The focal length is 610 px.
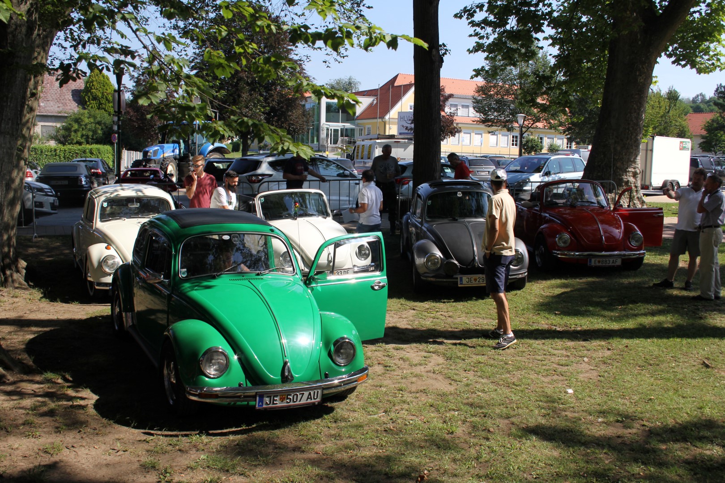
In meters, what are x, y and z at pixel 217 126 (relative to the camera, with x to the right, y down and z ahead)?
(-1.58, -1.25, 6.59)

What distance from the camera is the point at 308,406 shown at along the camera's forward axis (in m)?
5.34

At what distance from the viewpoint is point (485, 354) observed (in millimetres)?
6883

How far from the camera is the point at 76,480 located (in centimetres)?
404

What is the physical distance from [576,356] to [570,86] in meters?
13.5

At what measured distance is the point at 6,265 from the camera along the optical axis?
970 cm

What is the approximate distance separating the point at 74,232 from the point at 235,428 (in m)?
7.06

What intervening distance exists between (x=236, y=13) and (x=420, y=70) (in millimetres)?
5003

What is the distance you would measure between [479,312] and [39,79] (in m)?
7.70

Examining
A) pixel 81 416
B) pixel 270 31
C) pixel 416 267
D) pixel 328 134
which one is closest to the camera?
pixel 81 416

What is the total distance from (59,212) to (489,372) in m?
19.4

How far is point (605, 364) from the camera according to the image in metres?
6.57

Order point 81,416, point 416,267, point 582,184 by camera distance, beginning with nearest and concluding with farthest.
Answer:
point 81,416
point 416,267
point 582,184

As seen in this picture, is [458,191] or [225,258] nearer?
[225,258]

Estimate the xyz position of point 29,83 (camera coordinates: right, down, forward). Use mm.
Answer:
(-5144, -2435, 9352)

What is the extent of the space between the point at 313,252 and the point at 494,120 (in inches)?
2212

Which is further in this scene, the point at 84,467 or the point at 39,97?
the point at 39,97

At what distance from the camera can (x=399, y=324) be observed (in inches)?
324

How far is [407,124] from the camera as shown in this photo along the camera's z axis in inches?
1713

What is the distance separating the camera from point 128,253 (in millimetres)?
8984

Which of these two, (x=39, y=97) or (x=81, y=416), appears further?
(x=39, y=97)

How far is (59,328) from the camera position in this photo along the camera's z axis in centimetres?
776

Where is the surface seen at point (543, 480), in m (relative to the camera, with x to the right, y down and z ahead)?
(1.23, 1.62, 4.11)
